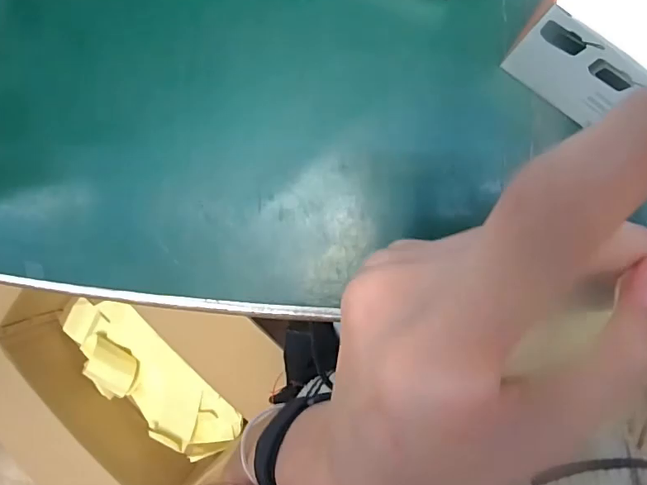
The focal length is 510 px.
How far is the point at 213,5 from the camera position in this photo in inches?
12.47

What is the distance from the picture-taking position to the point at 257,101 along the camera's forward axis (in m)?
0.317

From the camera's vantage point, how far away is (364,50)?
0.307 m

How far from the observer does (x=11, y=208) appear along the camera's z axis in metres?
0.347

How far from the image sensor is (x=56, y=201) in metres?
0.337
